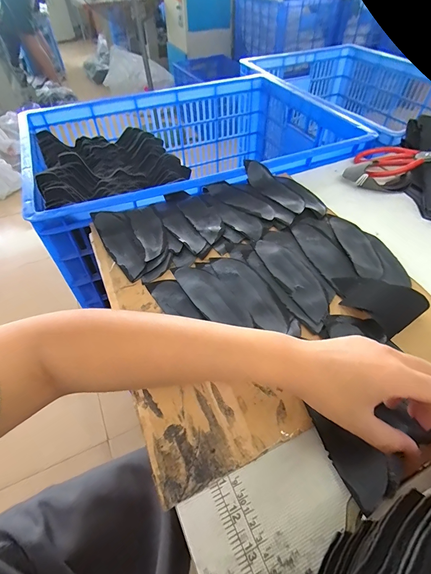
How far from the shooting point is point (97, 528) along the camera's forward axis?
1.163 feet

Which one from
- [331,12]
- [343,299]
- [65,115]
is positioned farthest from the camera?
[331,12]

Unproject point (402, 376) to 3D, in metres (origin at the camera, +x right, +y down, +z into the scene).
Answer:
(0.132, 0.063, 0.216)

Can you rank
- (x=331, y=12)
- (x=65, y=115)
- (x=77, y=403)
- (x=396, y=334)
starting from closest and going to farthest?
(x=396, y=334)
(x=65, y=115)
(x=77, y=403)
(x=331, y=12)

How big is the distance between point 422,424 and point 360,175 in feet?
1.376

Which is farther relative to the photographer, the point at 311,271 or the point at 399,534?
the point at 311,271

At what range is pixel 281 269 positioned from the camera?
1.306ft

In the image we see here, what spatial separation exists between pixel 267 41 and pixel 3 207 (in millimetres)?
2182

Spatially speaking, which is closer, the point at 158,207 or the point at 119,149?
the point at 158,207

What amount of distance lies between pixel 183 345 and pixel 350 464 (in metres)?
0.170

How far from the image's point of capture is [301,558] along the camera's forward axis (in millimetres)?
223

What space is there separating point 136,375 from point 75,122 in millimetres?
778

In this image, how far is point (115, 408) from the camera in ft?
3.466

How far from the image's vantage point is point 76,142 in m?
0.799

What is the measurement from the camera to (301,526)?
0.235 m

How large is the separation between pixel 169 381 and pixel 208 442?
67mm

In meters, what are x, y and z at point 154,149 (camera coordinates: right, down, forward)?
(-0.155, -0.351, 0.783)

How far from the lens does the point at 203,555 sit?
0.739 feet

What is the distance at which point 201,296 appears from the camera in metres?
0.368

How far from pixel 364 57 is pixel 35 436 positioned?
5.692 feet

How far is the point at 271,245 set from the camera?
0.431 meters

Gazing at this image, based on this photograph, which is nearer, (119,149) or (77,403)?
(119,149)

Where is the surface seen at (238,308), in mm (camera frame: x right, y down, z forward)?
(27, 25, 356)
